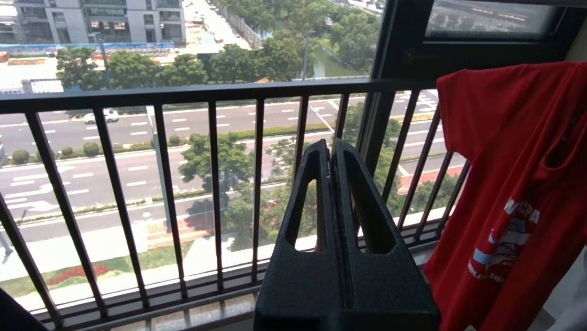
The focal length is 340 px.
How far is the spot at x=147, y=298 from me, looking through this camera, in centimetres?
124.4 centimetres
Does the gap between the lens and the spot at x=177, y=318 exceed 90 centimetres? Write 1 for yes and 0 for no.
1
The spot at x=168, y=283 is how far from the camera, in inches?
49.3 inches
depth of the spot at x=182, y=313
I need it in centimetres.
127.4 centimetres
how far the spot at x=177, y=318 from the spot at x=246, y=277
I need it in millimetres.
287 millimetres
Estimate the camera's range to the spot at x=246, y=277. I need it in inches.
53.5 inches
